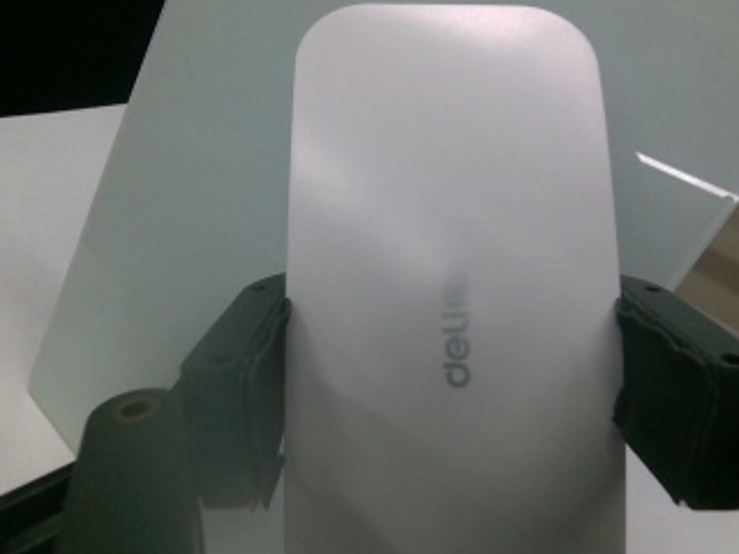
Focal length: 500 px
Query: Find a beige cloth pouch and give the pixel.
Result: not in view
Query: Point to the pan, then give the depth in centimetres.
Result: no pan in this image
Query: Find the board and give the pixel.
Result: [204, 174]
